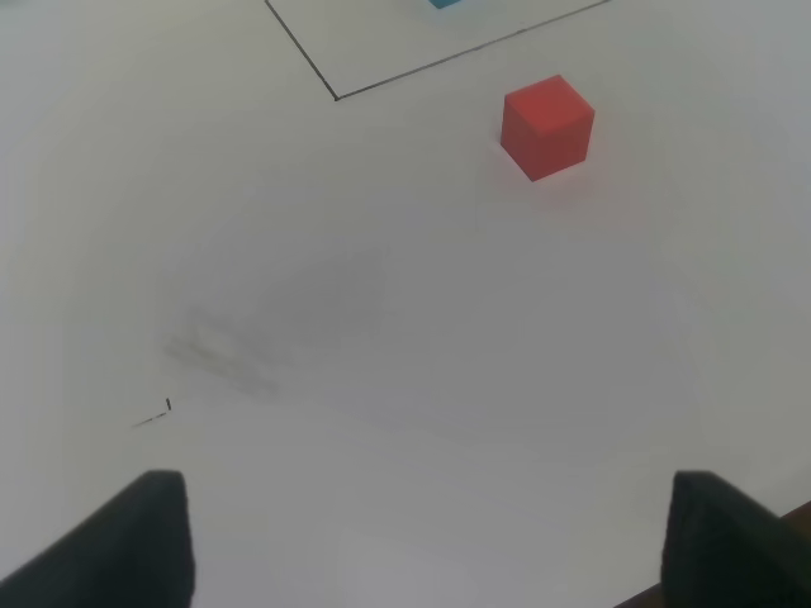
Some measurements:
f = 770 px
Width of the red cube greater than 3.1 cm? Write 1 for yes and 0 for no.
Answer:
1
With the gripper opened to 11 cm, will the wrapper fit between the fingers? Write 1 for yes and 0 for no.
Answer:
Not in frame.
